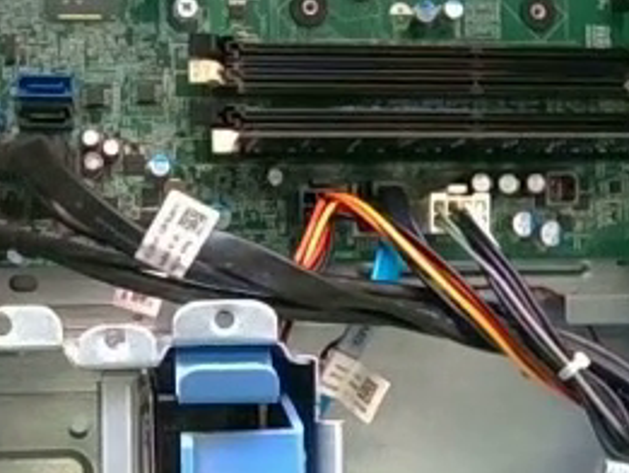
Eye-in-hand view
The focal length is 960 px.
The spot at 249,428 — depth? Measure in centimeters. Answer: 16.0 cm
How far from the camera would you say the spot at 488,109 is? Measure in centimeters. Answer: 31.0 cm
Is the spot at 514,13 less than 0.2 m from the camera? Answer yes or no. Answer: no
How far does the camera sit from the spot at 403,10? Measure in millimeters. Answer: 315 mm
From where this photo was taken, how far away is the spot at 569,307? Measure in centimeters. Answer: 32.7 cm
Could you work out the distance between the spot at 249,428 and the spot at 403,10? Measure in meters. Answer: 0.191 m
